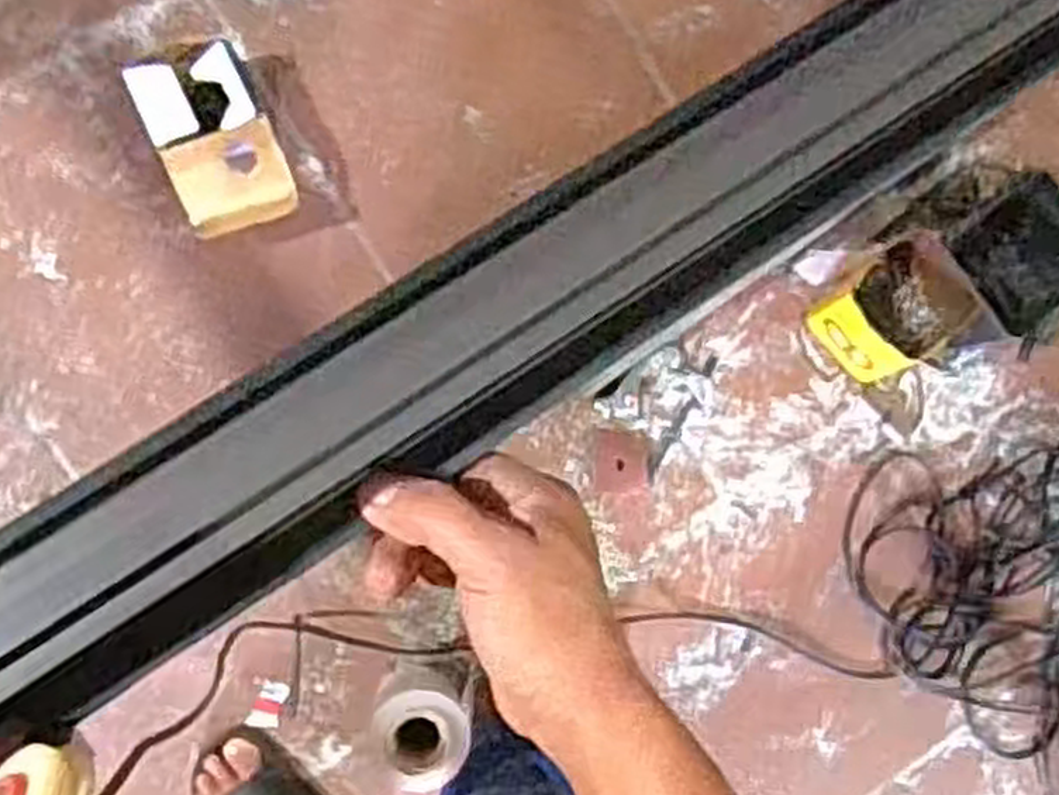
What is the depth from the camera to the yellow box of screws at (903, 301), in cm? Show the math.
Edge pixels: (829, 360), (955, 262)
True span parallel to the image plane: about 18.7 cm
Span in pixels = sqrt((955 - 829)^2 + (360 - 262)^2) = 160 px
Focal length: about 1140 px
Distance from the camera = focal length * true span / span in pixels = 1140 * 18.7 / 160 = 133.2 cm
